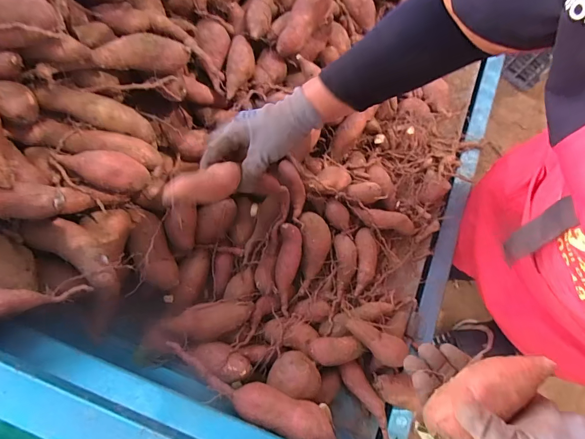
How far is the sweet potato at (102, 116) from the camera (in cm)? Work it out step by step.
Opposite edges: (34, 91), (154, 132)
True size ≈ 16.5 cm
Size in pixels = √((154 - 34)² + (132 - 91)²) = 127 px
Focal length ≈ 360 px
Depth = focal length · true size / size in pixels = 360 · 16.5 / 127 = 46.8 cm
